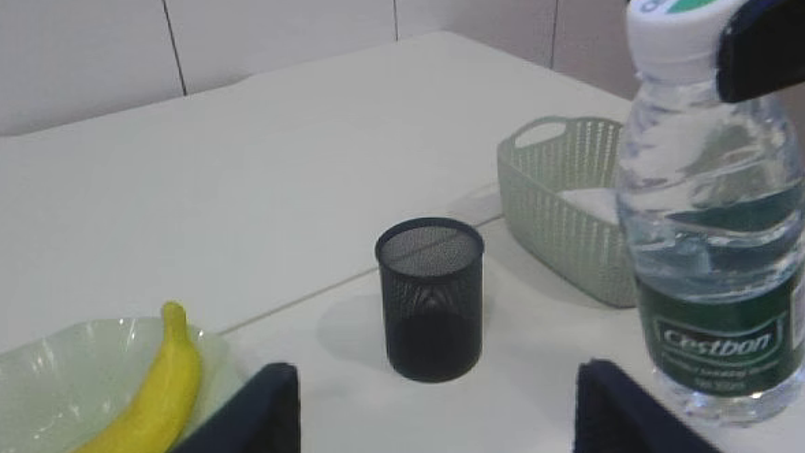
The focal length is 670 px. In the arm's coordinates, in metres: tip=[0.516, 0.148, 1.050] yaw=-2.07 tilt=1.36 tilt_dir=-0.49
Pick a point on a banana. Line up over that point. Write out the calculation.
Banana: at (116, 438)
Spot straight below the gripper: below the picture
Gap right in the picture ≈ -0.209 m
Gap up in the picture ≈ 0.214 m
Picture right, in the arm's axes = (cos(yaw), sin(yaw)) = (cos(-2.07), sin(-2.07)) = (-0.479, -0.878)
Picture up, in the arm's axes = (-sin(yaw), cos(yaw)) = (0.878, -0.479)
Move = gap right × picture right + gap up × picture up = -0.209 × (-0.479, -0.878) + 0.214 × (0.878, -0.479) = (0.288, 0.081) m
Goal = tip + move = (0.516, 0.148) + (0.288, 0.081) = (0.804, 0.229) m
Length of the move = √(0.288² + 0.081²) = 0.299 m
Lined up to begin with (within 0.02 m)? 0.299 ≥ 0.02, so no
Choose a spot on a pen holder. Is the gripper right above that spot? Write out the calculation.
Pen holder: at (429, 297)
Spot straight below the gripper: below the picture
Gap right in the picture ≈ -0.003 m
Gap up in the picture ≈ 0.297 m
Picture right, in the arm's axes = (cos(yaw), sin(yaw)) = (cos(-2.07), sin(-2.07)) = (-0.479, -0.878)
Picture up, in the arm's axes = (-sin(yaw), cos(yaw)) = (0.878, -0.479)
Move = gap right × picture right + gap up × picture up = -0.003 × (-0.479, -0.878) + 0.297 × (0.878, -0.479) = (0.262, -0.140) m
Goal = tip + move = (0.516, 0.148) + (0.262, -0.140) = (0.778, 0.008) m
Length of the move = √(0.262² + (-0.140)²) = 0.297 m
Lined up (within 0.02 m)? 0.297 ≥ 0.02, so no
